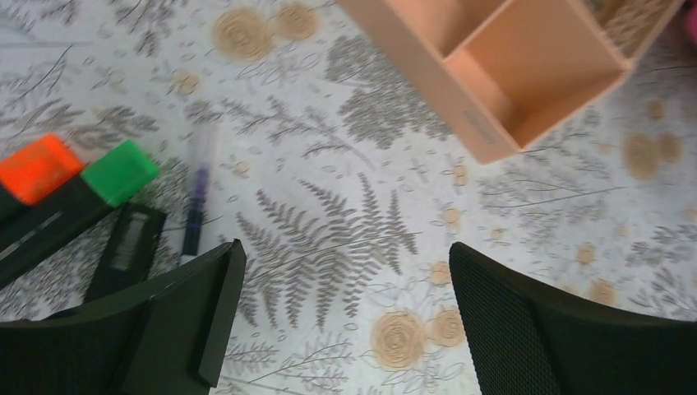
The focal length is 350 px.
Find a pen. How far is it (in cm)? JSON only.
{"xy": [201, 150], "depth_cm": 22.8}
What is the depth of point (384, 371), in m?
0.241
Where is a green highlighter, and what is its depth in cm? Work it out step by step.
Pixel: (117, 176)
Opposite edges: (53, 192), (82, 232)
Size in pixels = √((82 - 53)² + (232 - 192)²) = 49 px
Real size ≈ 2.6 cm
Distance from the camera = focal length · real size / size in pixels = 350 · 2.6 / 49 = 18.6 cm
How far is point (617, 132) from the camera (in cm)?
32.7
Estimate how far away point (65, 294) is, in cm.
19.8
